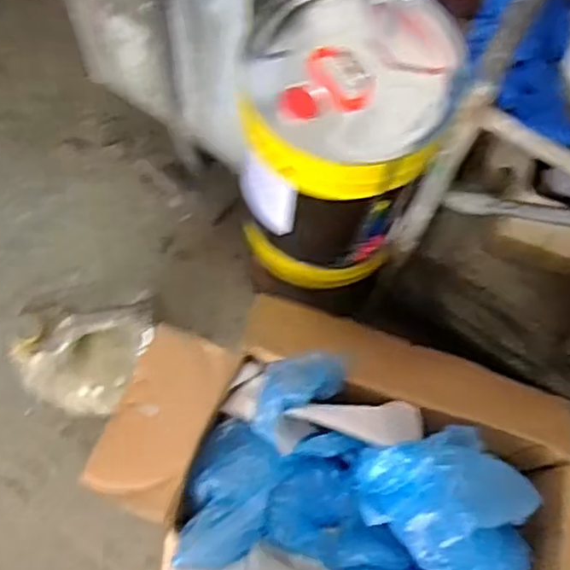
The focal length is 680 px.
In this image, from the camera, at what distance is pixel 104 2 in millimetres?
1061

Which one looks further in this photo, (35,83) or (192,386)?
(35,83)

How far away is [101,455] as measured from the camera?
96.7cm

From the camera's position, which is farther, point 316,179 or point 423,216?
point 423,216

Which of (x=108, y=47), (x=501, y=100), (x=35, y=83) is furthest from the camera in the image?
(x=35, y=83)

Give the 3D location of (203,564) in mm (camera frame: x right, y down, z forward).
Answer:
(-111, 381, 929)

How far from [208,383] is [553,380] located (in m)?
0.653

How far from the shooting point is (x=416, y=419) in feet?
3.311

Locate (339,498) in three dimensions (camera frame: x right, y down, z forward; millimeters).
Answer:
(79, 313, 999)

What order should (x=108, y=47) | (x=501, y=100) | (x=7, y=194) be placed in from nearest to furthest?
(x=501, y=100)
(x=108, y=47)
(x=7, y=194)

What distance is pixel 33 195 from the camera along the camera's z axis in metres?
1.411

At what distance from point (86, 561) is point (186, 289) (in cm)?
57.5

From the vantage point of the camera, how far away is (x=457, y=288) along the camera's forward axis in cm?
124.6

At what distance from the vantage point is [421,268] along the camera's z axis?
1.323 m

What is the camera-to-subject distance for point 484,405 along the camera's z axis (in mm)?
1134

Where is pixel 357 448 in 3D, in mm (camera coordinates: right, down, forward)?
(103, 230, 962)

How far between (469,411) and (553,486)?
0.571 ft

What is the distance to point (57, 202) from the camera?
1438mm

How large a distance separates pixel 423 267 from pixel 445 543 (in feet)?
2.004

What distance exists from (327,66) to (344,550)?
2.147 feet

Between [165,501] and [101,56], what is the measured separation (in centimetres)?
74.9

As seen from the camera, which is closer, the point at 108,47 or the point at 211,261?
the point at 108,47

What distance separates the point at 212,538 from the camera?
940 mm
